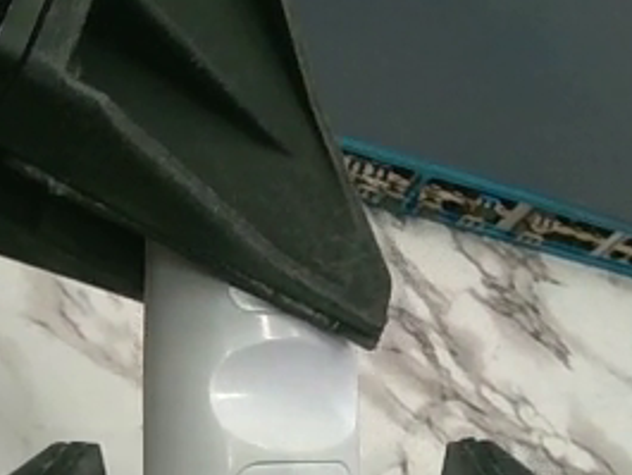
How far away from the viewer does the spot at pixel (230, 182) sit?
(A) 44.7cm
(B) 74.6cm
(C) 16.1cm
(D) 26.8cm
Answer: (C)
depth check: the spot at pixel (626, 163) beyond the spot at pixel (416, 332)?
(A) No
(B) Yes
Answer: (B)
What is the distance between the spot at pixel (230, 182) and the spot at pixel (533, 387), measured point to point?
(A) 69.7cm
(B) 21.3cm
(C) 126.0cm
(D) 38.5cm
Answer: (D)
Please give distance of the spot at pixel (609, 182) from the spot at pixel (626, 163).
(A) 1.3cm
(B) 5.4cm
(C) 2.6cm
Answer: (C)
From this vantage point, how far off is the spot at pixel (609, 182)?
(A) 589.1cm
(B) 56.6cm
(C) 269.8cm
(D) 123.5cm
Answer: (B)
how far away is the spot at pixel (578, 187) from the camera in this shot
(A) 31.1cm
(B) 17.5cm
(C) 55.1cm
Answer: (C)
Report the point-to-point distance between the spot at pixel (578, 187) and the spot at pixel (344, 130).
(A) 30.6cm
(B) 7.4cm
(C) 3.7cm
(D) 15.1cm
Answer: (D)
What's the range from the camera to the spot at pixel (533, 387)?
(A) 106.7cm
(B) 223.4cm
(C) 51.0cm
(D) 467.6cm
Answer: (C)
